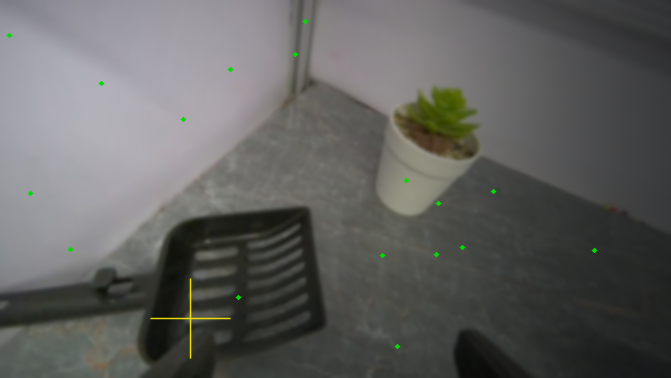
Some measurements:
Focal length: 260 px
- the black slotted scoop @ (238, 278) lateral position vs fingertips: 7 cm left.
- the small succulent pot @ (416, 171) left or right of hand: Right.
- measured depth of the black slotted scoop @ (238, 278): 21 cm.
